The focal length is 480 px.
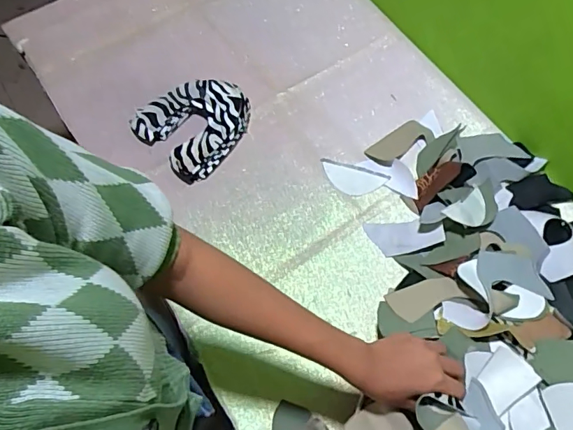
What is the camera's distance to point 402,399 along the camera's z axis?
1.655ft

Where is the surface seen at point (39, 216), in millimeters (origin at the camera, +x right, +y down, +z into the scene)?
(-140, 1, 271)

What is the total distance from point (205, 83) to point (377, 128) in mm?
304

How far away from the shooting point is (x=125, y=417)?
0.946ft

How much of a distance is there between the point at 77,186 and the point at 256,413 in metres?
0.448

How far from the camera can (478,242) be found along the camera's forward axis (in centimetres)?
71.1

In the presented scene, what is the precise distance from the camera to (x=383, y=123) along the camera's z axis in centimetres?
82.8

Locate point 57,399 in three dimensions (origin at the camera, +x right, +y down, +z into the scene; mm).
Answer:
(-120, 97, 252)

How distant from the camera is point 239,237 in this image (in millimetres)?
741

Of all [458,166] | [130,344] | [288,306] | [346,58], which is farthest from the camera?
[346,58]

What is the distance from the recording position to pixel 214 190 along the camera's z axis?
77.3cm

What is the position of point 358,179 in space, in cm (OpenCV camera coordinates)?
(11.6, -5.8, 77.6)

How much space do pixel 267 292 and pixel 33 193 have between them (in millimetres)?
243

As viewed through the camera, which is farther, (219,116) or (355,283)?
(219,116)

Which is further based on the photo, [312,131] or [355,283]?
[312,131]

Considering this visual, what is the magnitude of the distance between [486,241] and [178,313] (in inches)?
18.31

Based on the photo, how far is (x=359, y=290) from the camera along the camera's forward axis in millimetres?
706

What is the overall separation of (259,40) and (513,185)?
1.757ft

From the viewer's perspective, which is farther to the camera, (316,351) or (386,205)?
(386,205)

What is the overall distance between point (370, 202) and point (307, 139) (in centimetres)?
15.2

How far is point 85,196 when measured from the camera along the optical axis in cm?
30.8

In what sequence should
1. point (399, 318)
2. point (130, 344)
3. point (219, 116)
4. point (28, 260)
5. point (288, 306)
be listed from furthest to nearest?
point (219, 116) > point (399, 318) > point (288, 306) > point (130, 344) > point (28, 260)

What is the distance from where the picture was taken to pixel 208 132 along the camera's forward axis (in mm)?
782
